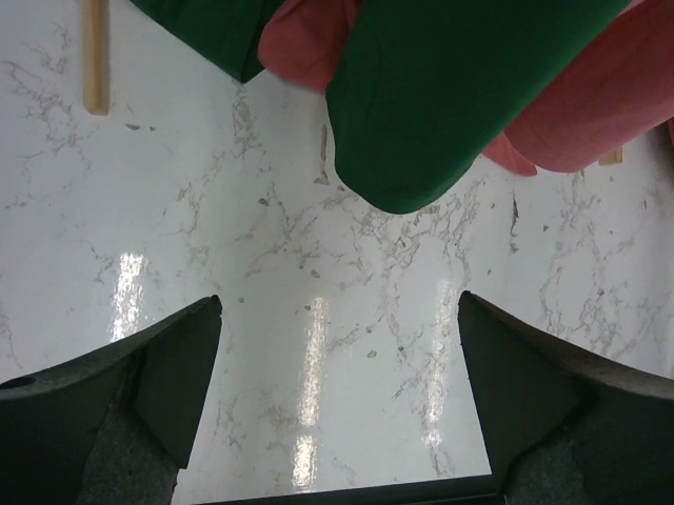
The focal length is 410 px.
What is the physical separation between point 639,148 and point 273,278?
54.6 centimetres

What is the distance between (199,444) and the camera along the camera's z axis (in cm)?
37.0

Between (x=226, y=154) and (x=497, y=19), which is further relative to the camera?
(x=226, y=154)

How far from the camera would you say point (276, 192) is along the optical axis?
1.296 ft

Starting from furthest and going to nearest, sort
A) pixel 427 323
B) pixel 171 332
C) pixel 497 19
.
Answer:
pixel 427 323 > pixel 497 19 > pixel 171 332

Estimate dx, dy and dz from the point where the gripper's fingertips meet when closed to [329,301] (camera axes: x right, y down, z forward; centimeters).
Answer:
(-1.2, 2.9, 26.4)

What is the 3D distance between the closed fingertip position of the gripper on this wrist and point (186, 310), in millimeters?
52

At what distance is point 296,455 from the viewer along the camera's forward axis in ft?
1.32

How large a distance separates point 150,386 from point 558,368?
3.50 inches

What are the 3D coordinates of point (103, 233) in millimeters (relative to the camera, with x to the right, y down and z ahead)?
(-201, -18, 343)

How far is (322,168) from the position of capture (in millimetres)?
411

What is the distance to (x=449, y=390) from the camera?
463mm

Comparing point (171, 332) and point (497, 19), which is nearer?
point (171, 332)

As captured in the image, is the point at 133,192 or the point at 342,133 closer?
the point at 342,133

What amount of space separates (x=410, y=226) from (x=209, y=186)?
0.687 ft

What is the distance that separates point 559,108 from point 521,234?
0.27 metres

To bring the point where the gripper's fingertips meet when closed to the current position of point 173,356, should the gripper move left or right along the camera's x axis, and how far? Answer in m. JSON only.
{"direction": "left", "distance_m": 0.043}

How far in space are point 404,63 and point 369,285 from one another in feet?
0.88

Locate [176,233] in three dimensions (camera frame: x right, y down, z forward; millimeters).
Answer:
(-147, -18, 363)

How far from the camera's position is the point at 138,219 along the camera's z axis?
1.157 feet

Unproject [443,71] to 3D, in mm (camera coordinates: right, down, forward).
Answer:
(42, -76, 171)

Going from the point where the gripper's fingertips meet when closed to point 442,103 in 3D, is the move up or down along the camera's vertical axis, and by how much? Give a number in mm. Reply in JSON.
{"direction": "up", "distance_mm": 84}

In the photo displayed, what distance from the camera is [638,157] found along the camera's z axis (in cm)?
57.5

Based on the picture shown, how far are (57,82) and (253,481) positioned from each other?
1.273 feet

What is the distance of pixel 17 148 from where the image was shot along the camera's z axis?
0.32 m

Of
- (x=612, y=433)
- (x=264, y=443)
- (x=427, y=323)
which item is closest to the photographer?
(x=612, y=433)

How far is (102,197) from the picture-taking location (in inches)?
13.51
